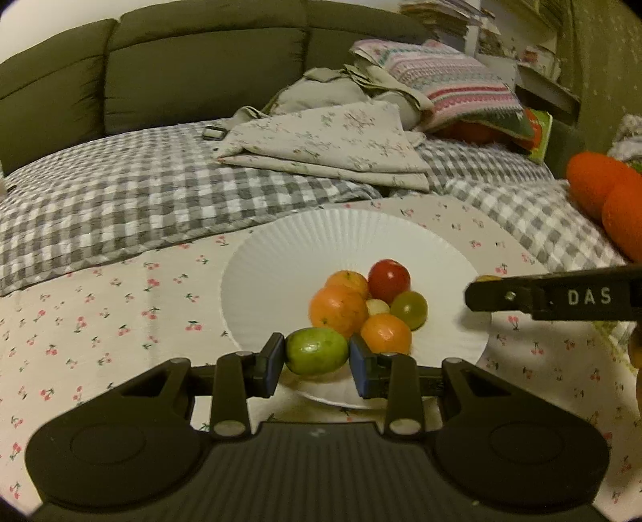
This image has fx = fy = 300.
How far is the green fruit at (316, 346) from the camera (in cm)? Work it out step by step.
Physical size ≈ 2.4 cm
Edges: (316, 327), (318, 376)
Apparent size = √((318 - 316)² + (376 - 327)²) = 49 px
Distance from the camera = focal length · physical size / apparent size = 300 · 2.4 / 49 = 14.7 cm
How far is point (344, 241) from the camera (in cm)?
29.3
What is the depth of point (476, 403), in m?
0.065
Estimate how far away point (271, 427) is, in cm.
6.2
